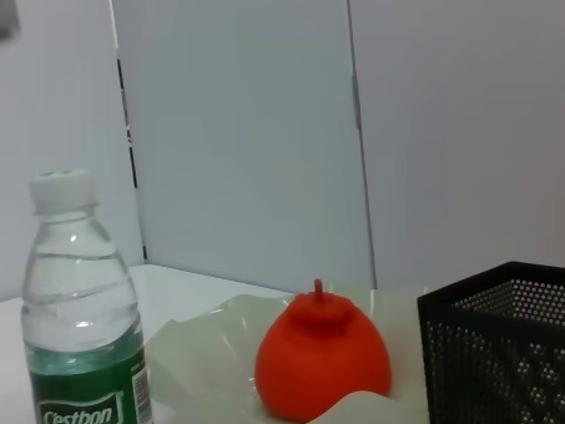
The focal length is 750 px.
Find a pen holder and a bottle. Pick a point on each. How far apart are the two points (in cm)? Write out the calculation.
Pen holder: pixel (529, 371), depth ≈ 29.2 cm
Bottle: pixel (82, 328), depth ≈ 37.7 cm
Offset in the image plane ≈ 19.0 cm
Depth offset = 37.7 − 29.2 = 8.5 cm
Straight-line distance = √(offset in the image plane² + depth offset²) = √(19.0² + 8.5²) = 20.8 cm
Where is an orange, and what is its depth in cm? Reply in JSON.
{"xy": [322, 366], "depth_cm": 45.6}
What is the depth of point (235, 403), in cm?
38.0
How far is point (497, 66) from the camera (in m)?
0.546
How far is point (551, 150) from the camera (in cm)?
52.4
